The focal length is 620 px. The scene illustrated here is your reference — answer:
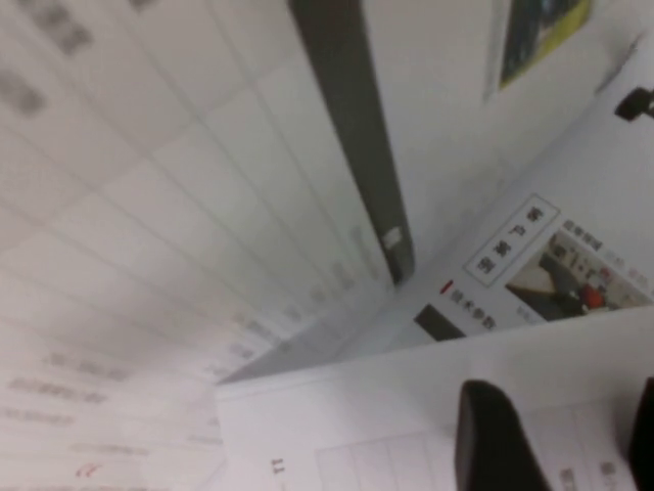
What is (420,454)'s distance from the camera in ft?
0.451

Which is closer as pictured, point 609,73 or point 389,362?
point 389,362

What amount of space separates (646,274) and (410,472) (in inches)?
4.03

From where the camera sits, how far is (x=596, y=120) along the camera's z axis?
216 mm

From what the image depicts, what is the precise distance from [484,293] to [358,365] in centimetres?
7.5

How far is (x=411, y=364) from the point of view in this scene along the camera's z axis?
0.143 m

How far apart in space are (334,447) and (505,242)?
0.333 ft

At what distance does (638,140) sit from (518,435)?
0.151 meters

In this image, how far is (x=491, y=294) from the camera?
0.203m

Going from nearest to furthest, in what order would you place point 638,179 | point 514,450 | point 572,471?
point 514,450
point 572,471
point 638,179

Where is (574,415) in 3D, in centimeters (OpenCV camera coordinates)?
(5.4, 3.4, 13.5)

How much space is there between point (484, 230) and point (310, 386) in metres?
0.098

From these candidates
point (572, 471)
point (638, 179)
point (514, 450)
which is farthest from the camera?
point (638, 179)

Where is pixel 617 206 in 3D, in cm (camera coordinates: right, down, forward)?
(9.3, -1.7, 20.0)

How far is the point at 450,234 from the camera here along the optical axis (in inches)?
8.35

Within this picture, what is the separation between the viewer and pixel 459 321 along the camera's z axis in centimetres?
20.3

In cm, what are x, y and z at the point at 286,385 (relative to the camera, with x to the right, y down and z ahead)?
(-0.9, 3.0, 14.6)

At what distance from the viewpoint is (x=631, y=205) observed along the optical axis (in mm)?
198

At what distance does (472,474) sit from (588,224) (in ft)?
0.457

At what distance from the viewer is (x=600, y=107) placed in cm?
21.7

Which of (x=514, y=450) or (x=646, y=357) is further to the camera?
(x=646, y=357)

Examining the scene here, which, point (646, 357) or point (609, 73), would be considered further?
point (609, 73)

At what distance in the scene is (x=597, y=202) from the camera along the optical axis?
0.203 meters
